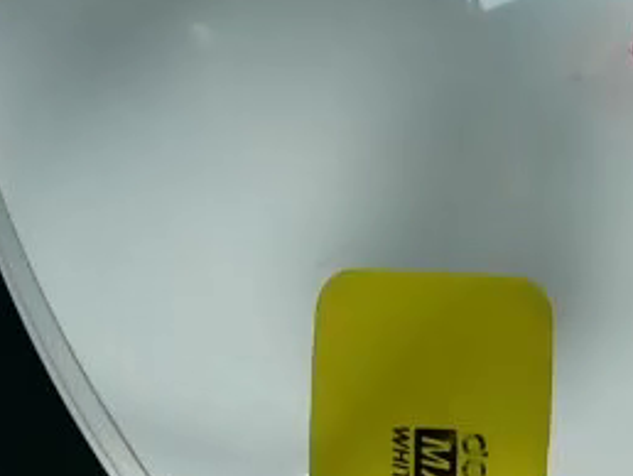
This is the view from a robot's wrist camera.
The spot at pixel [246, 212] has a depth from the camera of 0.224 m.
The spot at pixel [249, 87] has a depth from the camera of 0.238 m.
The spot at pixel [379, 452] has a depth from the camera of 0.087 m.
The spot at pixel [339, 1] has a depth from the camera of 0.245 m.
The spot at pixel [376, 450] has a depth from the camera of 0.087 m.
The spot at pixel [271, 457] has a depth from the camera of 0.199 m.
